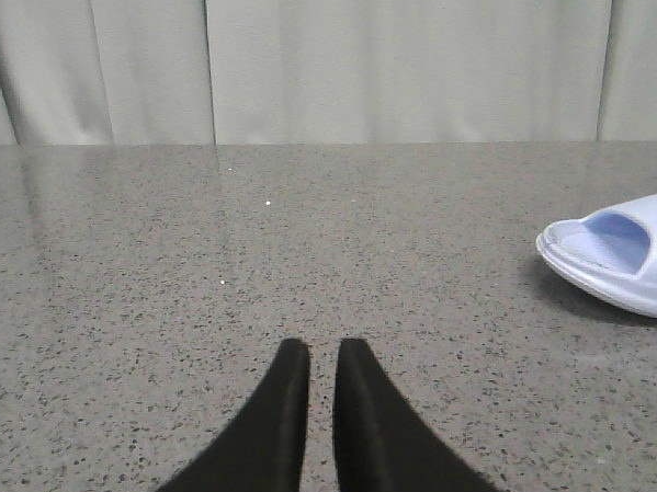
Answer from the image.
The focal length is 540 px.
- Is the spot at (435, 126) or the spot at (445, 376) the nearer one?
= spot at (445, 376)
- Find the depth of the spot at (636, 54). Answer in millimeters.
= 563
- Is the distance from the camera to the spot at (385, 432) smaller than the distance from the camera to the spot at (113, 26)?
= Yes.
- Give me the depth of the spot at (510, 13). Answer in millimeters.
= 557
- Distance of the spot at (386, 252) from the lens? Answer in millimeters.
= 366
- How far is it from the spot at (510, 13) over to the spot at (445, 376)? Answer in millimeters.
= 450
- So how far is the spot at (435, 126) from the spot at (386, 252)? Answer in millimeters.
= 295
